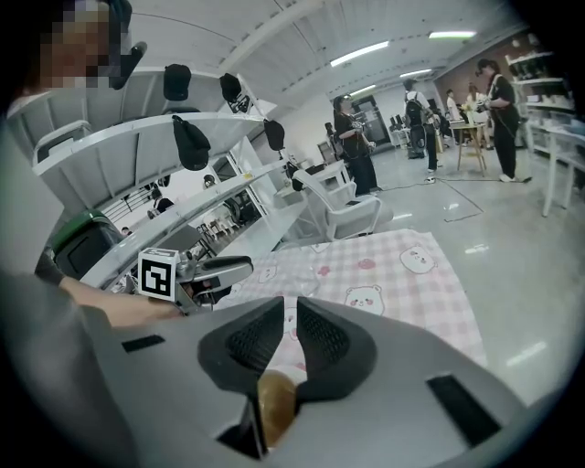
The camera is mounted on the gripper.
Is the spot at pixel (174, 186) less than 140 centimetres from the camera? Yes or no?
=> No.
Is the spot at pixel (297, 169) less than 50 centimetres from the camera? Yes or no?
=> No.
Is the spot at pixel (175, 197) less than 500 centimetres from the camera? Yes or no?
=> Yes.
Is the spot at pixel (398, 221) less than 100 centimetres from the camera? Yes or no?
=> No.
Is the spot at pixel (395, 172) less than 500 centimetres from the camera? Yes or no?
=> Yes.
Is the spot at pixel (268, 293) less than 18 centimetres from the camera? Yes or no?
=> No.
